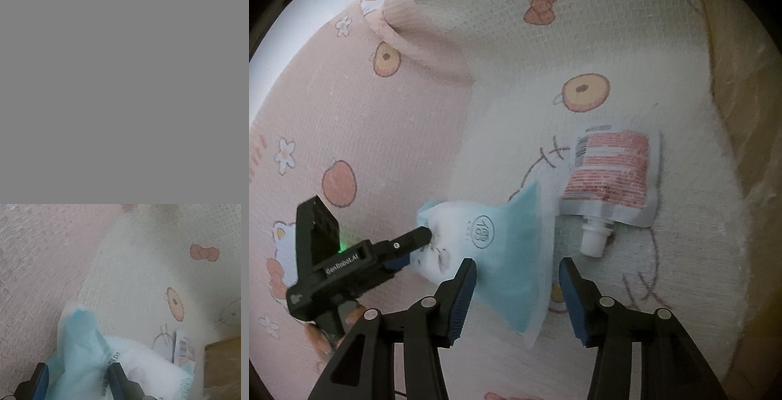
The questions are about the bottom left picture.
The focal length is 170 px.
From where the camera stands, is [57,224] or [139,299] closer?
[57,224]

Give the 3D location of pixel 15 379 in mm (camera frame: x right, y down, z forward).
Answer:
(-72, 54, 95)

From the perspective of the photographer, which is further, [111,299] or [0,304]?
[111,299]

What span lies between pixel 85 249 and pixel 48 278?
6.6 centimetres

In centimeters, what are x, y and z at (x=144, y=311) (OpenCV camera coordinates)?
(3.2, 1.2, 22.7)

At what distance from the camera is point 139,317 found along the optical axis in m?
0.217

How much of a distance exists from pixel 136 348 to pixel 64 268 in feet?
0.327

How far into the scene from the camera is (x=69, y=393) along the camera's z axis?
97 mm

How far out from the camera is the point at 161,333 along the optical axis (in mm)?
236

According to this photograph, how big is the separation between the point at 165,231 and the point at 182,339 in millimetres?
182

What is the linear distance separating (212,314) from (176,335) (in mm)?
209

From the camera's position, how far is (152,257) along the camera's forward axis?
0.974 feet

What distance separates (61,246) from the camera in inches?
6.25

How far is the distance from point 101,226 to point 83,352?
172mm

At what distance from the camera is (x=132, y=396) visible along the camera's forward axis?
0.078 metres

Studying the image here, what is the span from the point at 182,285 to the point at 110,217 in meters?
0.201

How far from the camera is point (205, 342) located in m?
0.337

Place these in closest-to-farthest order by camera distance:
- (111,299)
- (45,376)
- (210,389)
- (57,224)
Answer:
(45,376)
(57,224)
(111,299)
(210,389)

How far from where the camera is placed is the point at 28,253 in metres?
0.129

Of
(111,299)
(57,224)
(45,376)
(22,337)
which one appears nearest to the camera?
(45,376)

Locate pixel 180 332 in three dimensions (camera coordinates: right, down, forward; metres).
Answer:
(0.101, 0.048, 0.273)

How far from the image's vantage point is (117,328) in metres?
0.184

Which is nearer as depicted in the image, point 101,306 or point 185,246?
point 101,306
